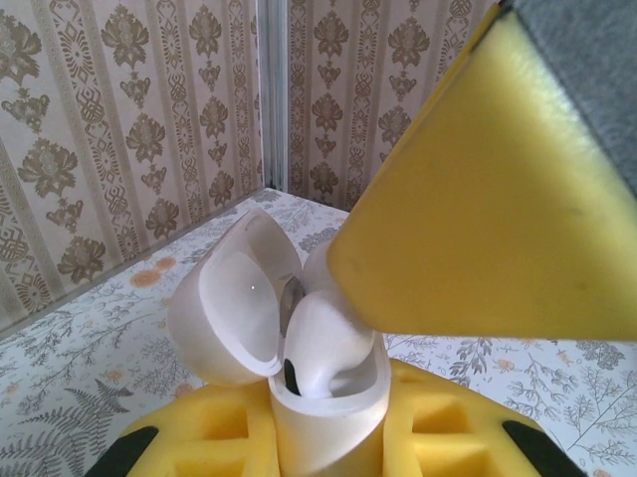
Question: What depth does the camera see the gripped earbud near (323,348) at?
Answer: roughly 65 mm

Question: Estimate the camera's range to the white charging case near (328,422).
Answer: roughly 58 mm

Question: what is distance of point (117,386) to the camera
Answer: roughly 399 mm

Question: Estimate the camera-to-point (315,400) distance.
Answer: roughly 60 mm

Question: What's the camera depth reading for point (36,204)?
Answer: roughly 470 mm

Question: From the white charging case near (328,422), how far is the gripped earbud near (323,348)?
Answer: roughly 12 mm

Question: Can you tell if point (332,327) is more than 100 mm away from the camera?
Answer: no

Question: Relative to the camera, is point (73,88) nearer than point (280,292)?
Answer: no

